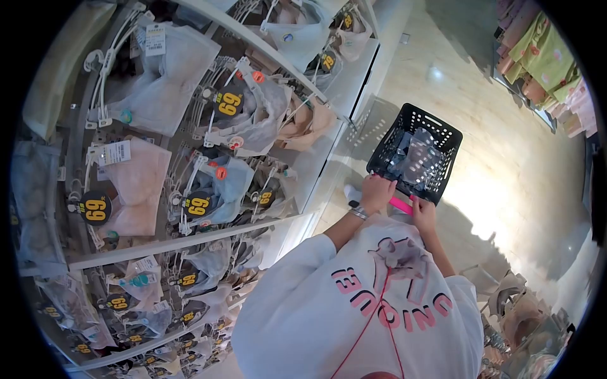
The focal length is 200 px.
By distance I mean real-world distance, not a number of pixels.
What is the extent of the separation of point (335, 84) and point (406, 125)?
1.762ft

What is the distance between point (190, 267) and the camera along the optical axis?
0.703 metres

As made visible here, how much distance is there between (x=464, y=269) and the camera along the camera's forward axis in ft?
3.335

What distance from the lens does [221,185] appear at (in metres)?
0.584

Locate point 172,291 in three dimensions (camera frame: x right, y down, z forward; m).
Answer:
(-0.664, 0.470, 0.702)

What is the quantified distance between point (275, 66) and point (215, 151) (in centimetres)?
38.6

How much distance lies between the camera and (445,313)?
19.6 cm

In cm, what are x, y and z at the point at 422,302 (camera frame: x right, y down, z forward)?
(17.5, 16.2, 22.7)

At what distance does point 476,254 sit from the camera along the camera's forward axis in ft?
3.290

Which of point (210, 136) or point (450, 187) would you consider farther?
point (450, 187)

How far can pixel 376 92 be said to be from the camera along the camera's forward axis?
4.117 ft

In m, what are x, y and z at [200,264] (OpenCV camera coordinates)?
(-0.421, 0.270, 0.650)

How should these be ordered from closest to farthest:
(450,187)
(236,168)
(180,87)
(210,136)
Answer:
(180,87)
(210,136)
(236,168)
(450,187)

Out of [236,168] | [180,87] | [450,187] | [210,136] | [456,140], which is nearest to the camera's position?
[180,87]

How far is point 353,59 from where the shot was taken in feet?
2.651

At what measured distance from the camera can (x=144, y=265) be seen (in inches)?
16.87

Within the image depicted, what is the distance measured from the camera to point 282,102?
53.0 cm

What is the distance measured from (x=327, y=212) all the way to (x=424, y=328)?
1430 mm

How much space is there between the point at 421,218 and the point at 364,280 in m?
0.305

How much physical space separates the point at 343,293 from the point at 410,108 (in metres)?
1.019

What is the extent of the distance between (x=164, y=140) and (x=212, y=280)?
0.585 m

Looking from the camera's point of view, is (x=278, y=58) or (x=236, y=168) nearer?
(x=278, y=58)

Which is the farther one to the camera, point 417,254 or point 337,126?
point 337,126
